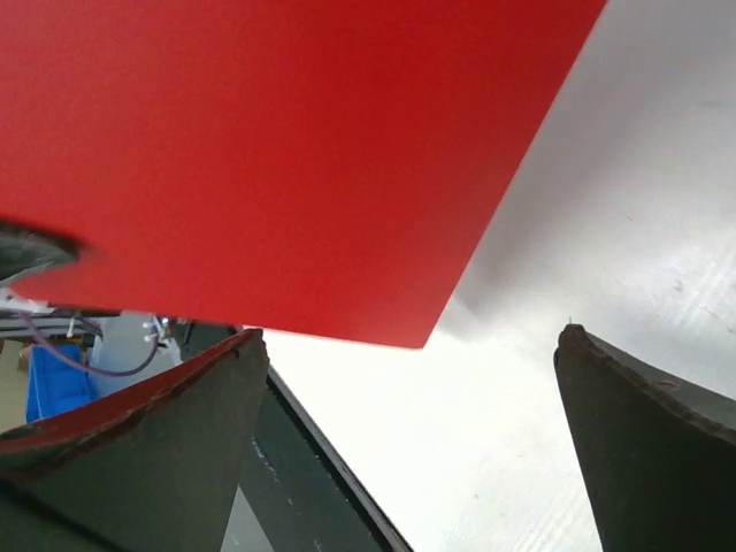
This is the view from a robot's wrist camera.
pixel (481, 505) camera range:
12.8 inches
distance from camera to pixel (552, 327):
11.4 inches
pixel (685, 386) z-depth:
3.5 inches
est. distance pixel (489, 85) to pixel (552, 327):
6.7 inches
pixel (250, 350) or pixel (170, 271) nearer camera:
pixel (250, 350)
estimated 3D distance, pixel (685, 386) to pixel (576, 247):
8.0 inches
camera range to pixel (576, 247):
11.0 inches
